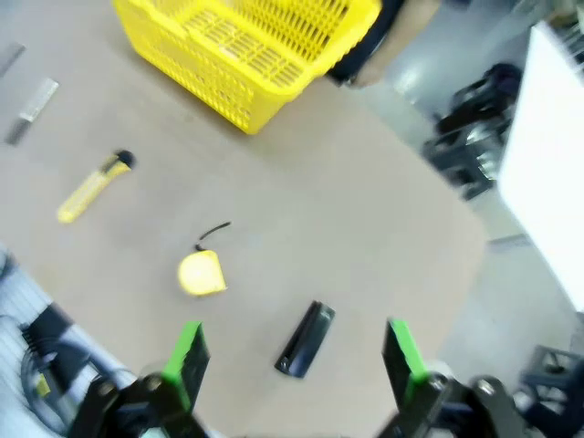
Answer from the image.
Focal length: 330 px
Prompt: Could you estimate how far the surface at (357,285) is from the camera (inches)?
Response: 20.4 inches

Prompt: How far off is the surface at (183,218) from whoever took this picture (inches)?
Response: 18.3 inches

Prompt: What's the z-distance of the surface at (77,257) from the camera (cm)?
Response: 41.0 centimetres

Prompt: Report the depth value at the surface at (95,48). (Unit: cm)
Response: 46.3 centimetres

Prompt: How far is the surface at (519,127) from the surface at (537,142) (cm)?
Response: 9.1 centimetres

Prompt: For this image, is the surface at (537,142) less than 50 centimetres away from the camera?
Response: No

